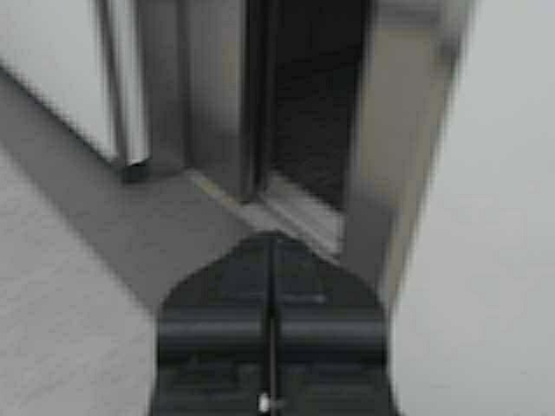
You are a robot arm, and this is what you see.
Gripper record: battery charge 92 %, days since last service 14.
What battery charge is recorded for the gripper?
The gripper's recorded battery charge is 92 %.
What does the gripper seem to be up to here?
Unclear; no object is visibly being handled.
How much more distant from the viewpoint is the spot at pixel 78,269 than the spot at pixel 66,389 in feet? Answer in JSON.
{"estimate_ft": 0.9}
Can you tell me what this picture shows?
A black gripper points down toward a grey floor beside a metal-framed opening with a dark interior, with white surfaces on either side.
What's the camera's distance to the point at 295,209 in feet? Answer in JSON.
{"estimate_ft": 5.6}
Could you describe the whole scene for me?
The view is tilted and blurry, looking past a black two-part gripper at the bottom. Behind it is a narrow dark opening with a metallic frame and a pale strip along its base. White surfaces stand to the left and right, and the floor is grey in lighter and darker areas.
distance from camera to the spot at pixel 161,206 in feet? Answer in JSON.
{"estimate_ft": 5.4}
